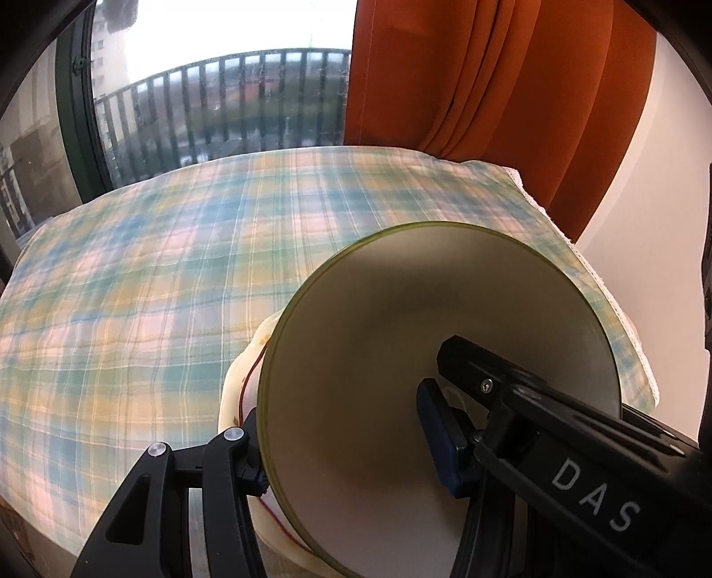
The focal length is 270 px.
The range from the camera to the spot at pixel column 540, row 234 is 0.383 metres.
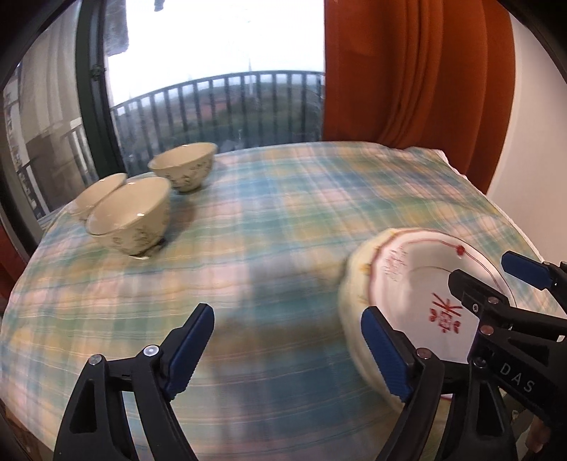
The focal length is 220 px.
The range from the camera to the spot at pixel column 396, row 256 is 0.178 metres.
